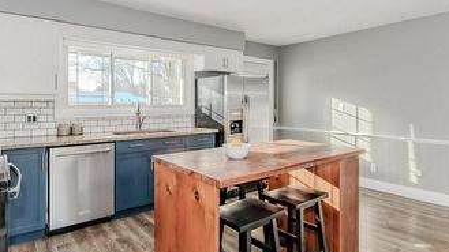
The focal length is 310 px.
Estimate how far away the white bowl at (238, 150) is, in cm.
204.1
